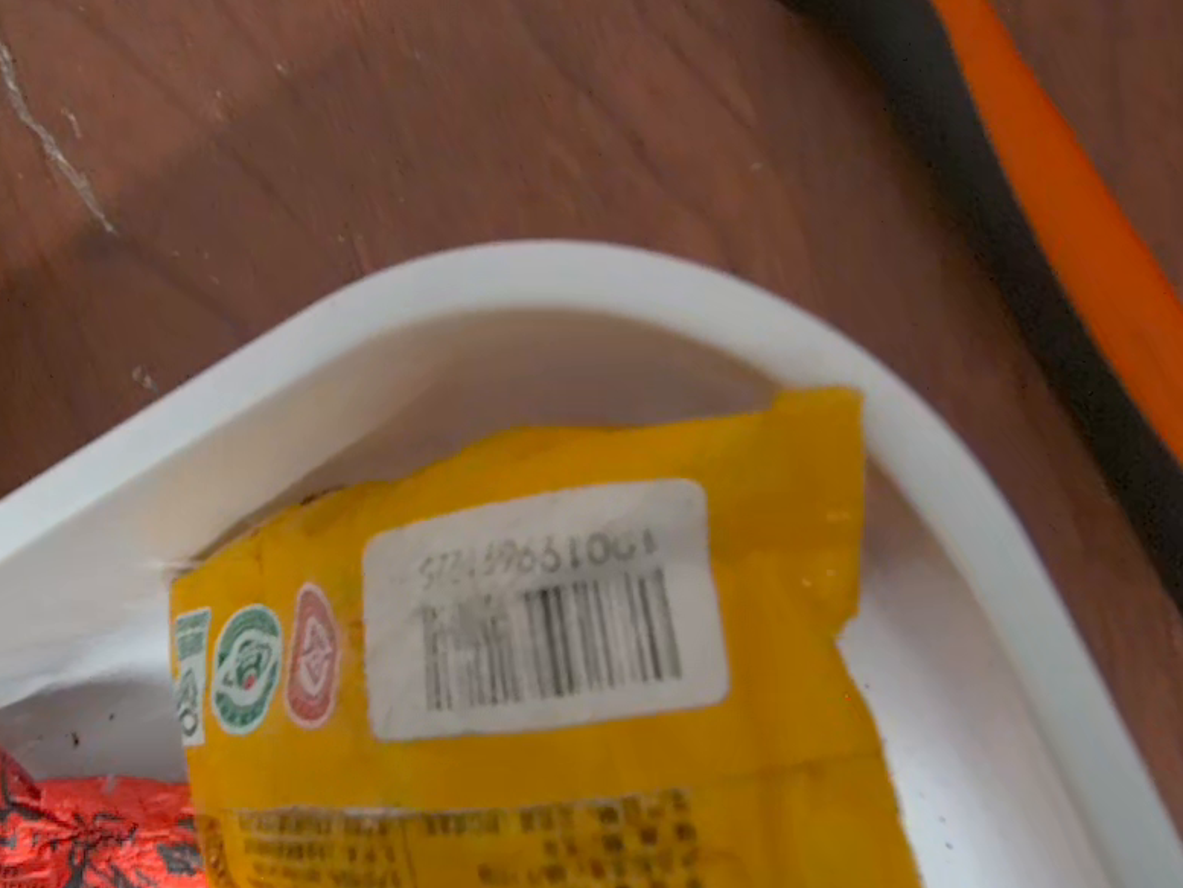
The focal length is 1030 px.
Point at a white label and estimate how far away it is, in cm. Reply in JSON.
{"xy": [545, 611], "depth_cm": 9.3}
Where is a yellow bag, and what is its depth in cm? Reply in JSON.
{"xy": [545, 801], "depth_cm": 9.1}
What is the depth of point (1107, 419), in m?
0.124
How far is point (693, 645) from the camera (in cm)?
8.6
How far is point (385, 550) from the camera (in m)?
0.107
